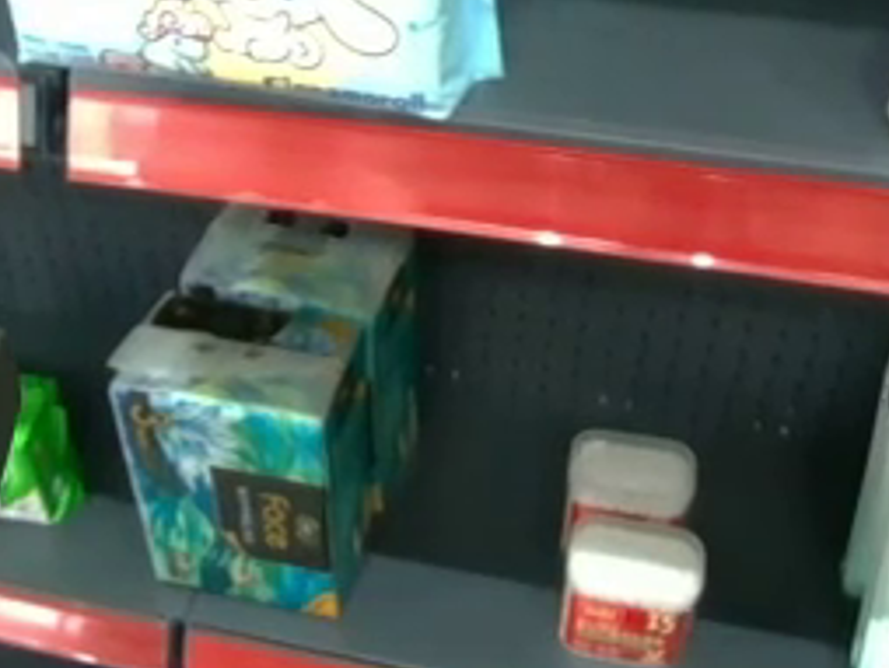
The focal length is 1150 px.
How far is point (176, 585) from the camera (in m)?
0.781
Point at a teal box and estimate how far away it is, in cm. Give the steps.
Location: (243, 417)
Endpoints: (125, 447), (370, 462)
Apparent span = √((370 − 125)² + (462 − 447)²) = 245 px
True span ≈ 15.3 cm
Depth = focal length × true span ÷ apparent span = 1150 × 15.3 ÷ 245 = 71.8 cm
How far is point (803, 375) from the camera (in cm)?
82.5
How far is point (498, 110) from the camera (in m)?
0.475
